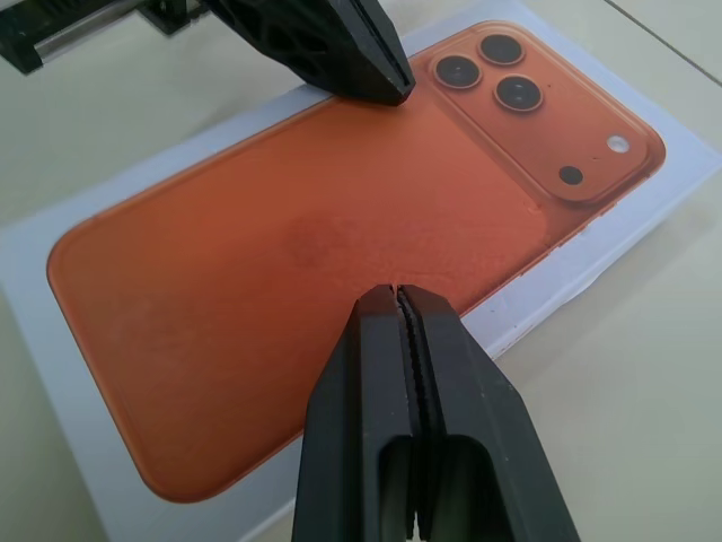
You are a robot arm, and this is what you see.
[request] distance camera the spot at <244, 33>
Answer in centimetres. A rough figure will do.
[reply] Looks like 13 centimetres.
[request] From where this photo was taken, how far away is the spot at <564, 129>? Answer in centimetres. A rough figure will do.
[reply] The camera is 13 centimetres from the spot at <564, 129>.
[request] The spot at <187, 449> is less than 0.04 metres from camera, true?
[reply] Nope
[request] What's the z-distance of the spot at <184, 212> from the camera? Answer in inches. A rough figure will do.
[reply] Depth: 4 inches.
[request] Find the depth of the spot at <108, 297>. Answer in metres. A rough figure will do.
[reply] Somewhere near 0.10 metres.
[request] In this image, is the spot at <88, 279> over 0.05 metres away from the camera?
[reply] Yep
